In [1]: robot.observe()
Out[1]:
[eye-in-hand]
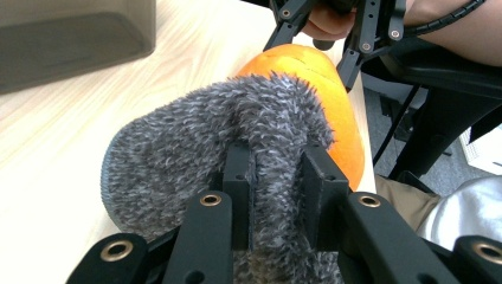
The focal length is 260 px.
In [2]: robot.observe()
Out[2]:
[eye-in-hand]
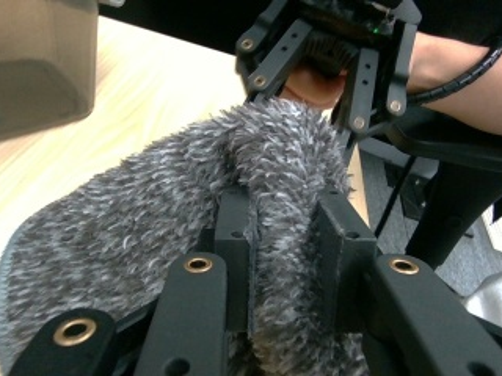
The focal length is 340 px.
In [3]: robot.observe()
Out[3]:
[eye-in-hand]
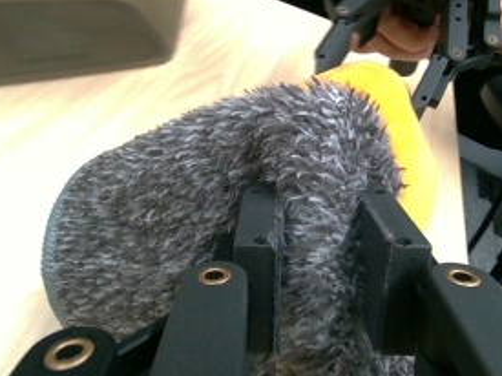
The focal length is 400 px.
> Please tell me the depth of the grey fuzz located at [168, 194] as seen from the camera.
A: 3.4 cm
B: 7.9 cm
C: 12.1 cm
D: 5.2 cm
C: 12.1 cm
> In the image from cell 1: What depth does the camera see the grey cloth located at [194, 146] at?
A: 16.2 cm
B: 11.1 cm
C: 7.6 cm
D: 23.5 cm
B: 11.1 cm
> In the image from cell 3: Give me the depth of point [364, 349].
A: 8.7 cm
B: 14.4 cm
A: 8.7 cm
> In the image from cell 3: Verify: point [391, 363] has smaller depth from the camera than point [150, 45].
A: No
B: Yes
B: Yes
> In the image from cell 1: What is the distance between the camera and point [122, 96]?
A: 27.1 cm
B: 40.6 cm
A: 27.1 cm
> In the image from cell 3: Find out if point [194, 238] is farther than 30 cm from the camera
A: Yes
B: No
B: No
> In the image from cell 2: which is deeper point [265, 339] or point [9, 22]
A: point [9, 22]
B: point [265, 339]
A: point [9, 22]
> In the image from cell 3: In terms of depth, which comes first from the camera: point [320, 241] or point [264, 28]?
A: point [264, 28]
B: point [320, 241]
B: point [320, 241]
